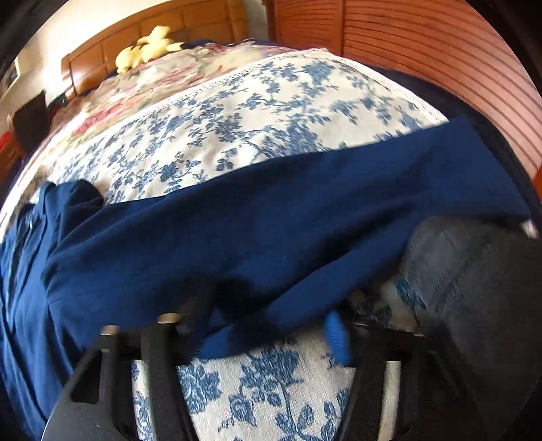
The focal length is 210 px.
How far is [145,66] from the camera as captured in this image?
2.584 ft

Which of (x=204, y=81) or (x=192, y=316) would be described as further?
(x=204, y=81)

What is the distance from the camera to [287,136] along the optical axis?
19.6 centimetres

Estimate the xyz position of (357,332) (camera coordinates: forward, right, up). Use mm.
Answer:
(68, 36, -42)

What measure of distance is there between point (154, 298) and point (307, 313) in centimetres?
8.6

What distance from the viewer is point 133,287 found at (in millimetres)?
107

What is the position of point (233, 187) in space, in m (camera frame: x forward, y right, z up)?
(0.141, -0.022, 0.025)

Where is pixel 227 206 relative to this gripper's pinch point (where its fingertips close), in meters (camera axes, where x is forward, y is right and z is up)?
(0.006, -0.026, 0.049)

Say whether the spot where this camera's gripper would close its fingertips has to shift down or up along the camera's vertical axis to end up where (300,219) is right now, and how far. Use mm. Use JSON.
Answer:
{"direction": "up", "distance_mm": 39}

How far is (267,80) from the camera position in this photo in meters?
0.28

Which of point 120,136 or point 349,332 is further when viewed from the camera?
point 120,136

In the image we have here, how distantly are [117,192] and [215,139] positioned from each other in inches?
5.20

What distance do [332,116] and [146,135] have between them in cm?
27.1

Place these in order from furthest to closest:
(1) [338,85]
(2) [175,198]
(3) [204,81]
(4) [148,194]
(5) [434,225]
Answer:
(3) [204,81] > (1) [338,85] > (4) [148,194] > (2) [175,198] > (5) [434,225]

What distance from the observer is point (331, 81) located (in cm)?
23.3

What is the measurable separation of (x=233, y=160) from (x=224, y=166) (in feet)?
0.04

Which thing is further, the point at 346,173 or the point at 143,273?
the point at 346,173

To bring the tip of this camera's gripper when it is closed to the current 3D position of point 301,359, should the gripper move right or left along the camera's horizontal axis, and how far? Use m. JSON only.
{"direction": "right", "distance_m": 0.019}

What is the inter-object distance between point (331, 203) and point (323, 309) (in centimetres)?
6.5

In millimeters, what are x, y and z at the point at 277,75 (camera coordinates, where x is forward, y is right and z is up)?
(279, 20, 245)

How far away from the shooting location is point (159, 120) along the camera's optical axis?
29.3 cm

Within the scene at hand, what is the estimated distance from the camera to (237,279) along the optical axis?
0.11 metres

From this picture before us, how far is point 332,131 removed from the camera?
0.19 metres

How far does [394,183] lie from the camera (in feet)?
0.40

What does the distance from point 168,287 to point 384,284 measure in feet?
0.42

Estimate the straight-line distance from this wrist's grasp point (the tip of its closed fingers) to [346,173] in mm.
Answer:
93

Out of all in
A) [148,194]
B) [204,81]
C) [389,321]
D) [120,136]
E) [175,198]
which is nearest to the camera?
[389,321]
